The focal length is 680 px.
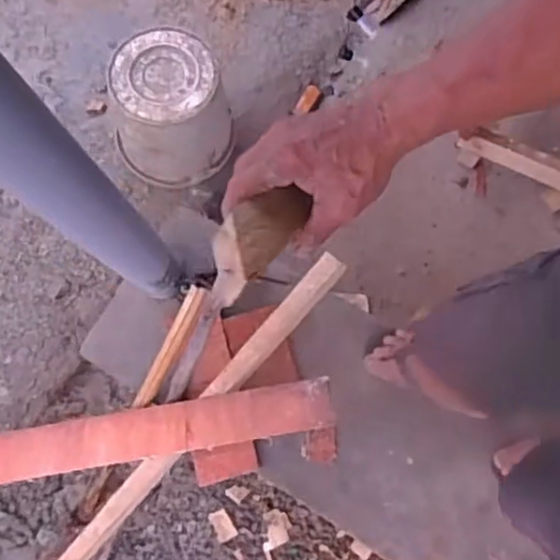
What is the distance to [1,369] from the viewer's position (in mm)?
1649

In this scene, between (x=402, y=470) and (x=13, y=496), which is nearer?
(x=402, y=470)

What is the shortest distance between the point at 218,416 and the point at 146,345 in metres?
0.208

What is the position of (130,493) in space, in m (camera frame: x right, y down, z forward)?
(-0.253, 0.360, 1.189)

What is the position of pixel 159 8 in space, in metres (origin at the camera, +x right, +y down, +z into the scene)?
(-0.355, -0.805, 1.971)

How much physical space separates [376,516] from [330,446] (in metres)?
0.134

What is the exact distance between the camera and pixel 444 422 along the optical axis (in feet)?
3.989

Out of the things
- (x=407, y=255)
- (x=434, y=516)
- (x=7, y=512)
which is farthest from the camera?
(x=407, y=255)

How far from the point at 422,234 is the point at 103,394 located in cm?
91.6

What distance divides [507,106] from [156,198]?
1.447 m

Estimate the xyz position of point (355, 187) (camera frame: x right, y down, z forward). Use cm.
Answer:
(5.1, -6.4, 46.2)

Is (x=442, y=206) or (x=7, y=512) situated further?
(x=442, y=206)

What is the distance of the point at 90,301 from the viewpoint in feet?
5.618

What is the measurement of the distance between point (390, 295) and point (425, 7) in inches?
33.67

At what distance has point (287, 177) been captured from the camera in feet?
1.517

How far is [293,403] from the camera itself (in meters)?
1.076

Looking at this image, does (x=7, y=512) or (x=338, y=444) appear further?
(x=7, y=512)

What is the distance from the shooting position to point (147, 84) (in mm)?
1526

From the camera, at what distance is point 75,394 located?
1.694 meters

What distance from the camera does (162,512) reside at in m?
1.598

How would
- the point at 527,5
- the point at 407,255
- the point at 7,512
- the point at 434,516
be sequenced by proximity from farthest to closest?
the point at 407,255
the point at 7,512
the point at 434,516
the point at 527,5

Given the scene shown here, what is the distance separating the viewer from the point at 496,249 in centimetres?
175.5

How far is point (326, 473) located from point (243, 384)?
21.5cm
